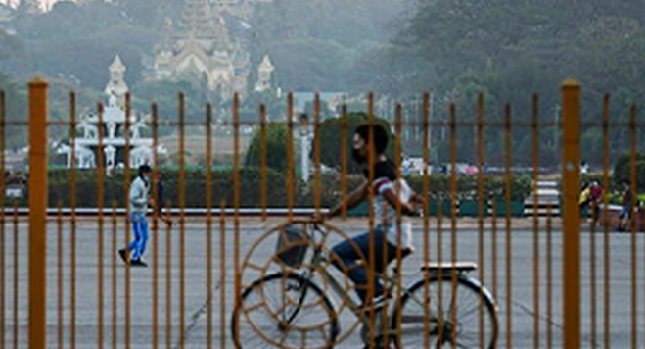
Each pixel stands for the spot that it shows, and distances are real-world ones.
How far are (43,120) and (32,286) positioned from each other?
0.60m

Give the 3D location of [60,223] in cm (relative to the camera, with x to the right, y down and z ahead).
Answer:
(-98, 18, 729)

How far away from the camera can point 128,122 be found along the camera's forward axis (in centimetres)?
674

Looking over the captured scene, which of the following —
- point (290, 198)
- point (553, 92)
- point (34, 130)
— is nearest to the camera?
point (34, 130)

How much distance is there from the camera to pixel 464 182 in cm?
4417

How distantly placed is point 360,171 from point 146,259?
12116mm

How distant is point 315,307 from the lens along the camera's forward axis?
9109 mm

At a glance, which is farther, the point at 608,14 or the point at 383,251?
the point at 608,14

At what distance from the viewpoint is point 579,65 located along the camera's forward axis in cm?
7261

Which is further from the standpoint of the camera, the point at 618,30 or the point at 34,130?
the point at 618,30

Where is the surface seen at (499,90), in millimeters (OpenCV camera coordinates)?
(6913, -3273, 77084)

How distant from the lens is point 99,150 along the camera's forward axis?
7209 mm

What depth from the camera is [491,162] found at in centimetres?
7518

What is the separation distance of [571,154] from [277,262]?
1.85 m

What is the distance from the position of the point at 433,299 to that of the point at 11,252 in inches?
537

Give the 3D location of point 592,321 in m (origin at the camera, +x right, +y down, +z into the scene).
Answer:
(1.05, 0.57, 7.72)

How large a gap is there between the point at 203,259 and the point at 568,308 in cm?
1478

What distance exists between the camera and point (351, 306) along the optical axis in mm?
8403

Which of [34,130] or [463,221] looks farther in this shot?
[463,221]

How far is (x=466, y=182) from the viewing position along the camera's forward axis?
4471 centimetres

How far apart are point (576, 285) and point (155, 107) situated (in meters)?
1.63

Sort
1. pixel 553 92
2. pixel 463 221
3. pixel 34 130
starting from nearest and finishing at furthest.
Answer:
1. pixel 34 130
2. pixel 463 221
3. pixel 553 92

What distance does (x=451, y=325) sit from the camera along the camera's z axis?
26.4 feet
